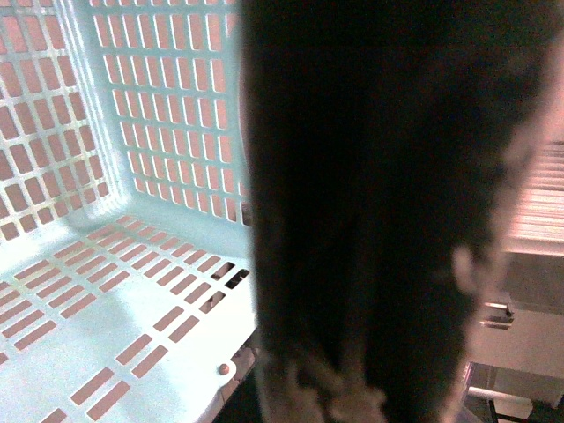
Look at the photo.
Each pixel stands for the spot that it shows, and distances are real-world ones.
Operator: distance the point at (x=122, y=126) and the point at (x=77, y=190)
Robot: 6.9 cm
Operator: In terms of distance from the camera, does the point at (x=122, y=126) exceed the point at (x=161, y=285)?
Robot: yep
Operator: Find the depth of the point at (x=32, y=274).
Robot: 27.4 cm
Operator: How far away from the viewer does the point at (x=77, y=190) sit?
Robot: 30.9 cm
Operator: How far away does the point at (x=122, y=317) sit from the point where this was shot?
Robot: 23.8 cm
